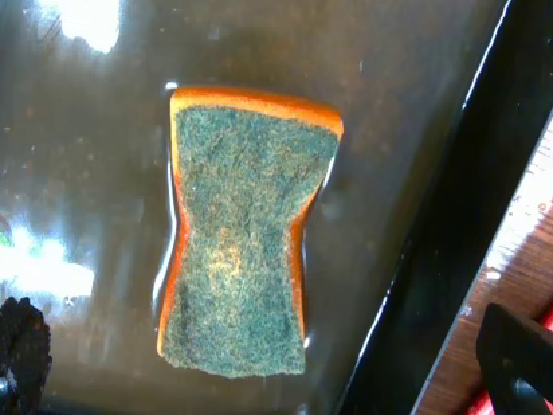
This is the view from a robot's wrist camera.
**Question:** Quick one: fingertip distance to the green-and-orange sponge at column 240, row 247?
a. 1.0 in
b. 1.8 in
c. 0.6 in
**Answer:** b

